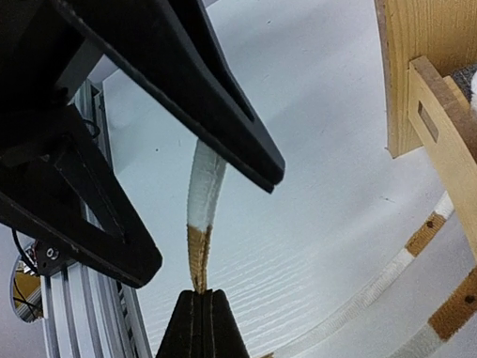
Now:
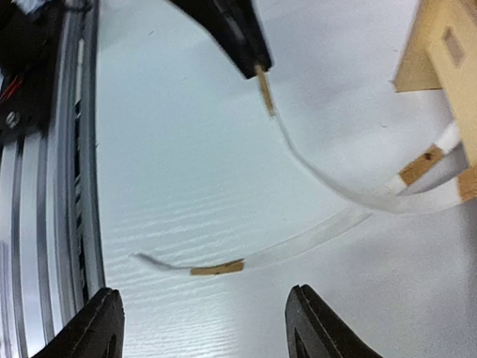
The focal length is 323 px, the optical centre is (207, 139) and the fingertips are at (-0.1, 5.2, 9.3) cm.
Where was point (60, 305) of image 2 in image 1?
out of view
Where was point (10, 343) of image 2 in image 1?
out of view
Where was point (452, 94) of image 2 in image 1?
[438, 167]
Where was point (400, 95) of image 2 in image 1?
[396, 161]
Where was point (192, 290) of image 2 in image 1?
out of view
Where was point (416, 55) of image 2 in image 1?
[400, 122]
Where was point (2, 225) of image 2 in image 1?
[63, 347]
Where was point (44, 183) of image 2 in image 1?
[92, 305]
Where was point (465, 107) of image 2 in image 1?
[450, 182]
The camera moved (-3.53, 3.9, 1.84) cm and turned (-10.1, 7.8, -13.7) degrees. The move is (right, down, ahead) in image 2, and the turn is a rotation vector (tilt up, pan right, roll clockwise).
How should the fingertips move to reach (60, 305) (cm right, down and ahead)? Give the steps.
In image 1: out of view, so can't triangulate
Depth ~ 19.0 cm
Right of the camera ~ -10.3 cm
Down from the camera ~ 11.6 cm
Offset = (right, down, depth) - fingertips = (-10.3, 11.6, 19.0) - (-0.1, 5.2, 9.3) = (-10.2, 6.4, 9.7) cm
If I closed now, would that point be between the fingertips? no
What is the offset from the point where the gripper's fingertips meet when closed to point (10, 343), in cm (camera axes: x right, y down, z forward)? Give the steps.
In image 1: out of view, so can't triangulate
Depth ~ 17.9 cm
Right of the camera ~ -14.9 cm
Down from the camera ~ 15.4 cm
Offset = (right, down, depth) - fingertips = (-14.9, 15.4, 17.9) - (-0.1, 5.2, 9.3) = (-14.8, 10.2, 8.6) cm
If I closed now, would that point be between the fingertips? no
